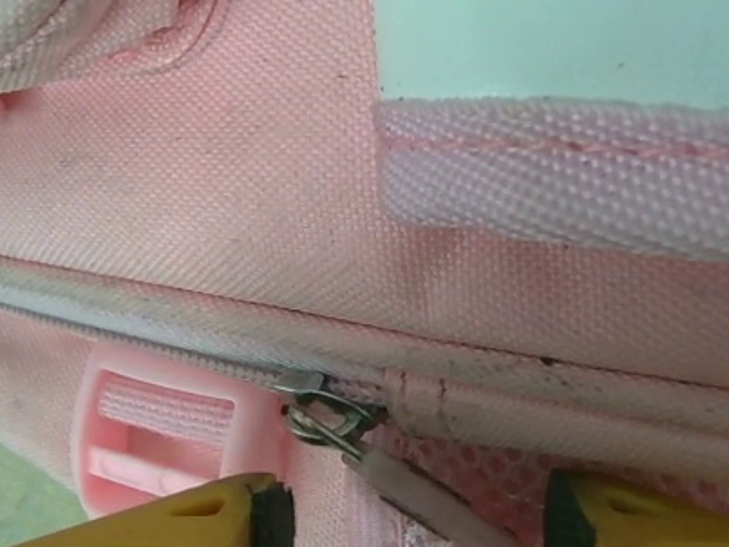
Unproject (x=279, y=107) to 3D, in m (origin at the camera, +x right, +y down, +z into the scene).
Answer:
(-0.011, -0.022, 0.097)

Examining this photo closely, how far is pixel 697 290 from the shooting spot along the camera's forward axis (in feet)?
0.264

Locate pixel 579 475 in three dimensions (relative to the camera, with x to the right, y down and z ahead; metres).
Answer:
(0.026, 0.025, 0.087)

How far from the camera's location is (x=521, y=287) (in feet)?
0.294

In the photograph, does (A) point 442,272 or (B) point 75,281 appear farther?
(B) point 75,281

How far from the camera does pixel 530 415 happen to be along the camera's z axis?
9.0 centimetres

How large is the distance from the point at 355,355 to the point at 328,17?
0.149 ft

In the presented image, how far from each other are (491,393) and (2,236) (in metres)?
0.089

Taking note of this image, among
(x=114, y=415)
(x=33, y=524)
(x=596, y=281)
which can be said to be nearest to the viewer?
(x=596, y=281)

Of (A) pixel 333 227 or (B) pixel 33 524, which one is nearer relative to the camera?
(A) pixel 333 227

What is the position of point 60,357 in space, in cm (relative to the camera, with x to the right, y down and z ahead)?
(-5.6, 1.5, 13.5)

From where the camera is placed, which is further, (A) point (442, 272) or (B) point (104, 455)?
(B) point (104, 455)

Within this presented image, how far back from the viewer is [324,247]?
10.0 cm

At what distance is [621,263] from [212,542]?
0.179ft

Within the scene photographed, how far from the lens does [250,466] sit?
10.7 cm

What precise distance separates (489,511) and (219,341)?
0.046 meters

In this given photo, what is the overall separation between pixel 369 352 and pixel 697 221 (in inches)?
1.90

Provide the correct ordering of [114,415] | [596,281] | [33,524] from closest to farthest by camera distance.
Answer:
[596,281] → [114,415] → [33,524]

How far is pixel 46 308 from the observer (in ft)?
0.409

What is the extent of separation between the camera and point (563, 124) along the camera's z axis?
0.071 metres

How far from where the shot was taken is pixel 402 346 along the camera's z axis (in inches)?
3.86

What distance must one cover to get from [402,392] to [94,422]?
0.053m

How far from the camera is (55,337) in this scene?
0.445 ft
